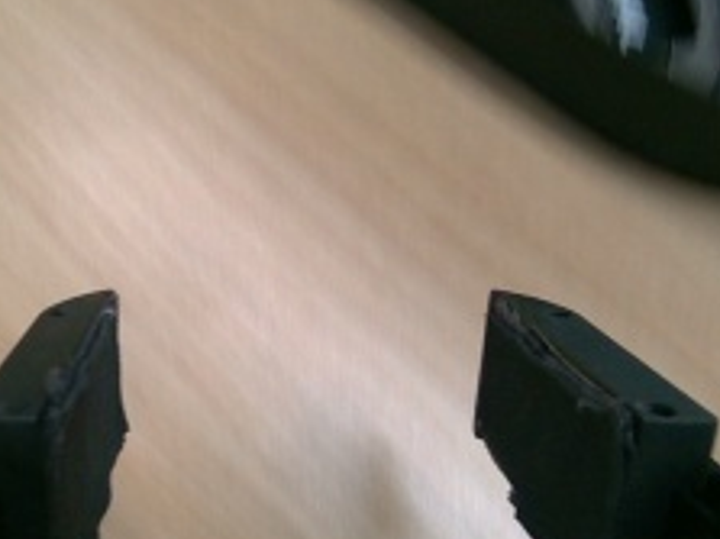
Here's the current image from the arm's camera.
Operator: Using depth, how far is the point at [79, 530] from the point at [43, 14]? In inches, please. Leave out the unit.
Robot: 6.2
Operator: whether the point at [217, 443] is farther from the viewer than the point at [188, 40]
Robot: Nope.
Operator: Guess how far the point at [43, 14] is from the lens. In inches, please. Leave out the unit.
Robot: 7.2
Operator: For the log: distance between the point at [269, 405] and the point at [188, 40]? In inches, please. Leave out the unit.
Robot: 4.0
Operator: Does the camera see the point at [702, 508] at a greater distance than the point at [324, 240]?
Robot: Nope.
